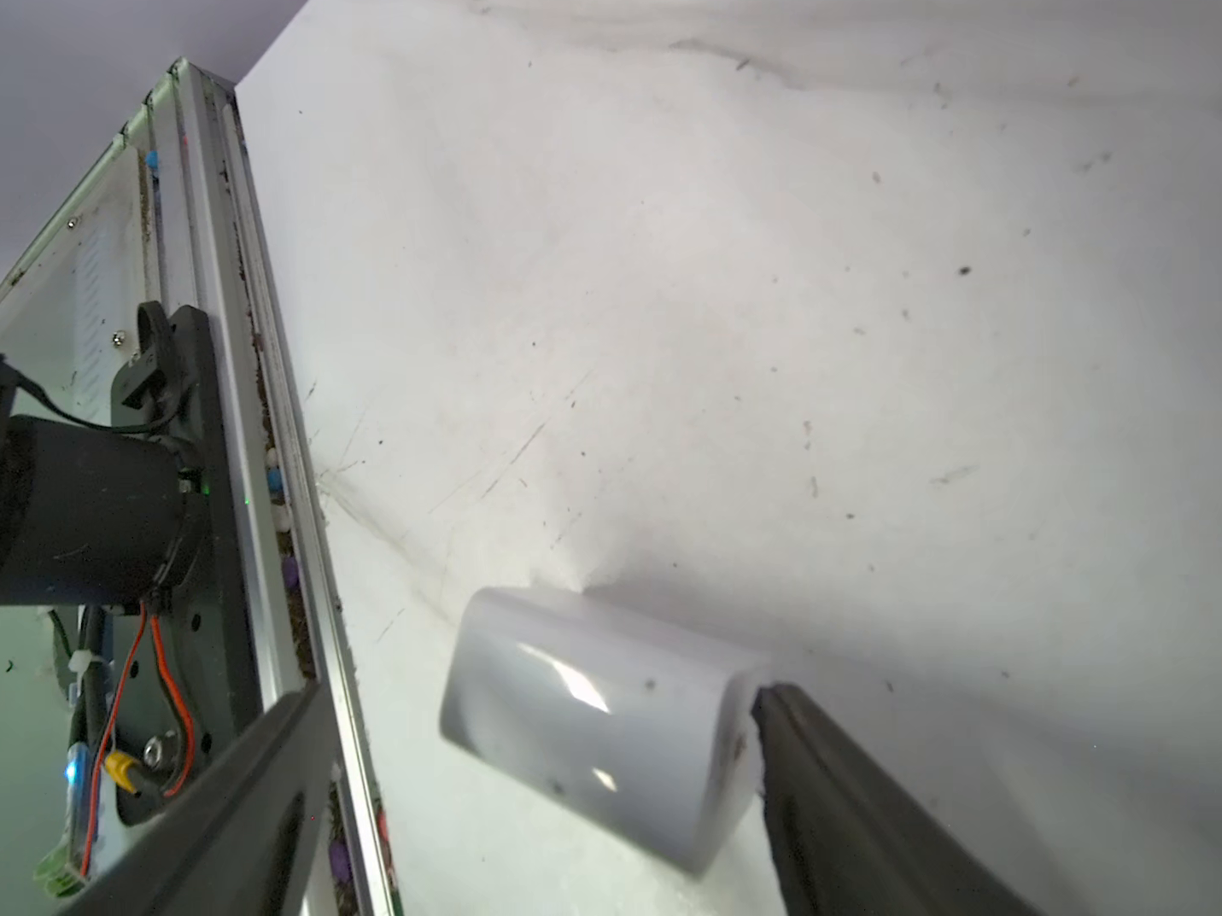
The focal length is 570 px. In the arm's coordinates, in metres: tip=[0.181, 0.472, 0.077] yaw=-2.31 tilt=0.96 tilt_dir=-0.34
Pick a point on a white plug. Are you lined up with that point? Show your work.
White plug: at (598, 726)
Going straight down, the gripper lands at: (549, 717)
Gap right in the picture ≈ 0.009 m
Gap up in the picture ≈ -0.001 m
Picture right, in the arm's axes = (cos(yaw), sin(yaw)) = (cos(-2.31), sin(-2.31)) = (-0.674, -0.739)
Picture up, in the arm's axes = (-sin(yaw), cos(yaw)) = (0.739, -0.674)
Move = gap right × picture right + gap up × picture up = 0.009 × (-0.674, -0.739) + (-0.001) × (0.739, -0.674) = (-0.007, -0.006) m
Target = tip + move = (0.181, 0.472) + (-0.007, -0.006) = (0.174, 0.466) m
Length of the move = √((-0.007)² + (-0.006)²) = 0.009 m
Lined up (within 0.02 m)? 0.009 < 0.02, so yes
